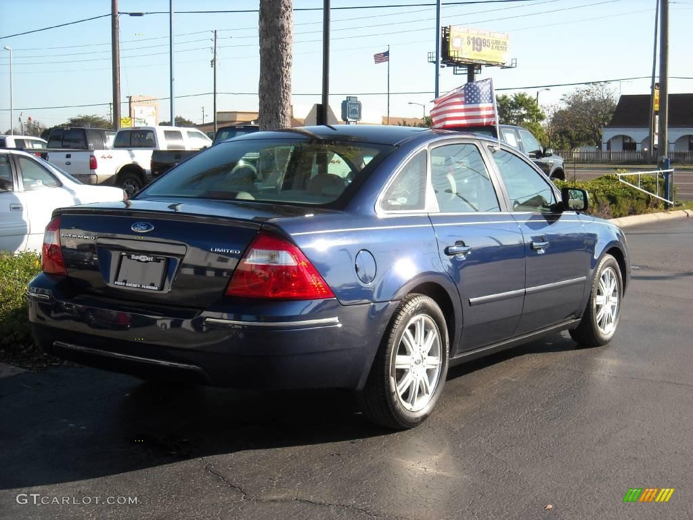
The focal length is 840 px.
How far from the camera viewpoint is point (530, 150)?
20.9 m

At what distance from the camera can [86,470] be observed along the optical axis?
3938 mm

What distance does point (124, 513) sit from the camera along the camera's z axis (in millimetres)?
3486

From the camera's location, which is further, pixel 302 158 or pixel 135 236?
pixel 302 158

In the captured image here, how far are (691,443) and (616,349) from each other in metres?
2.21

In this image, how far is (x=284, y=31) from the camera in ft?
34.3

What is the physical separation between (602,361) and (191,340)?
3532 mm

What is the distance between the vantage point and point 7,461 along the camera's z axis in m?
4.07

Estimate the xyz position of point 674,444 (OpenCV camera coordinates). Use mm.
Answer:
(1740, 978, 4434)

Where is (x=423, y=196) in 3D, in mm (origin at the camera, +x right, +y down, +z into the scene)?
(449, -370, 4883)

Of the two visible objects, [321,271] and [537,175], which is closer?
[321,271]

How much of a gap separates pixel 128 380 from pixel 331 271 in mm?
2125

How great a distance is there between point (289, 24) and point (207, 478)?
7736 millimetres

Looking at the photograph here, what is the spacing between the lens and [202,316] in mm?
3896

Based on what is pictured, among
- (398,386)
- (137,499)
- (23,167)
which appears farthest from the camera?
(23,167)

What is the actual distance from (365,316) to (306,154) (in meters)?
1.32

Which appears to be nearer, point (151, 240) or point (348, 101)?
point (151, 240)

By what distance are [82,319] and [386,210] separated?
168cm

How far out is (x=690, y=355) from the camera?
6.40 meters

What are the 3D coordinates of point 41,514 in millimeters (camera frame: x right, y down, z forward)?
(-1267, 1059, 3473)

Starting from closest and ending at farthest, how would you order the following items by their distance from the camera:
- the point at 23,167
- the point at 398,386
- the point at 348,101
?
1. the point at 398,386
2. the point at 23,167
3. the point at 348,101

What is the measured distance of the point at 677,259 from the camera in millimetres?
12047

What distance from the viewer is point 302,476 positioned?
391 cm
